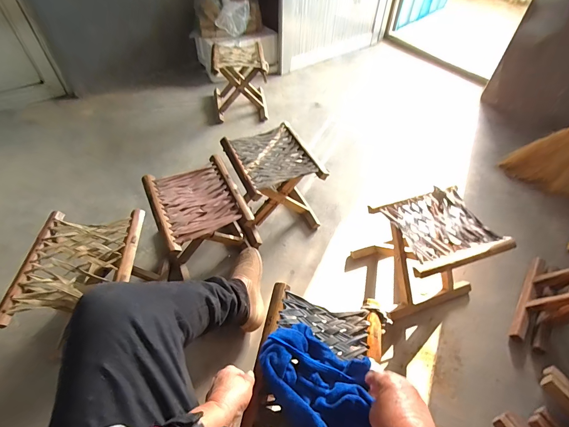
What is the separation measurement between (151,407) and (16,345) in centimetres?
67.1

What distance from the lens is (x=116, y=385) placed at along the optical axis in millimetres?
375

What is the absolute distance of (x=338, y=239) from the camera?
1.022 metres

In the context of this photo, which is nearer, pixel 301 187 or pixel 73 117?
pixel 301 187

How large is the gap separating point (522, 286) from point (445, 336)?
1.014 feet

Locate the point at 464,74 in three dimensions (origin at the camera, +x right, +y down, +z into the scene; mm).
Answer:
(1027, -791, 1763)

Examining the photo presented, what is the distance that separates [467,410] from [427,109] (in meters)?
1.449

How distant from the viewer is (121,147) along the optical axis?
1.328 metres

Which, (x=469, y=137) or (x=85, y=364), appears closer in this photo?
(x=85, y=364)

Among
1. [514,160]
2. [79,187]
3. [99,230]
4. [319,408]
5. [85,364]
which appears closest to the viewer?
[85,364]

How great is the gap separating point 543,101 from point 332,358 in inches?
61.06

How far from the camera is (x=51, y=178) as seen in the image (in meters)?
1.163

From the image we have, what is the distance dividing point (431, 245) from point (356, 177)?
0.559 meters

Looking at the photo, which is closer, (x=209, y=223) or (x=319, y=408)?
(x=319, y=408)

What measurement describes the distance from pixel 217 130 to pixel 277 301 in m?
0.974

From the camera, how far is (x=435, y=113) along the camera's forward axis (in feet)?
5.391

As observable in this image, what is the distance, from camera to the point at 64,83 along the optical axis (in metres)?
1.501

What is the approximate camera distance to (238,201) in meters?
0.802

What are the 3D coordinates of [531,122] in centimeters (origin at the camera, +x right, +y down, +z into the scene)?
(115.3, -42.6, 144.4)

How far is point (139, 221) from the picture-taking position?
0.746 m

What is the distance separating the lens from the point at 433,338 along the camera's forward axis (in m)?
0.821

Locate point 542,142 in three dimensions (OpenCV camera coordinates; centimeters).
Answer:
(96.7, -26.5, 115.7)

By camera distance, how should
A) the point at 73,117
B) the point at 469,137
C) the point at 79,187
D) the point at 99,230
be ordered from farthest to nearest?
the point at 469,137 > the point at 73,117 > the point at 79,187 > the point at 99,230
